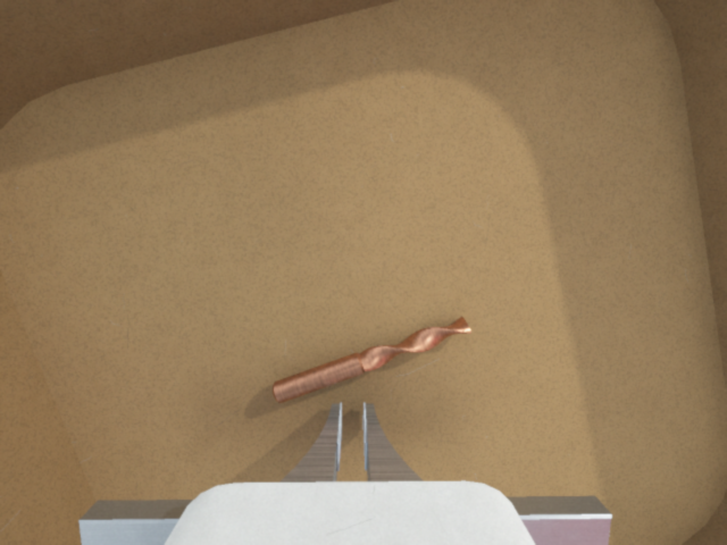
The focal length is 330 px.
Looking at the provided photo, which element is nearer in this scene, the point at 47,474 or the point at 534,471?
the point at 47,474

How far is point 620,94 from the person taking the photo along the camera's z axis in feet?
0.41

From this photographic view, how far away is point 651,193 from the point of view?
128 mm

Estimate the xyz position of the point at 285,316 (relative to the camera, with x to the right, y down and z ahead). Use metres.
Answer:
(-0.030, 0.017, 0.126)

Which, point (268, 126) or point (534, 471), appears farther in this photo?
point (534, 471)

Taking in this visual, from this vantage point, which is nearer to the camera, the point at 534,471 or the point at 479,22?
the point at 479,22

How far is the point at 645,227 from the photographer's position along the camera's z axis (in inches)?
5.11

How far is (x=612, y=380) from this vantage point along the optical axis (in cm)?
13.6

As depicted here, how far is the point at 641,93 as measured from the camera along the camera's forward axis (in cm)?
12.4

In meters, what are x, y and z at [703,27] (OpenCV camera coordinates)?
(0.117, -0.085, 0.113)

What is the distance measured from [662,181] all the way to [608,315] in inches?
2.22

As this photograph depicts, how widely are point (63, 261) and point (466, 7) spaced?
0.17m

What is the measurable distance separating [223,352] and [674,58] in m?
0.20

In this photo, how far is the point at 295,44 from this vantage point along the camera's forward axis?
11.5cm

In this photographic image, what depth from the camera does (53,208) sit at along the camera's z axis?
117 mm

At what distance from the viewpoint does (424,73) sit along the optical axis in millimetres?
119

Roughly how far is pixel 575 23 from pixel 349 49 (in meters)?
0.08
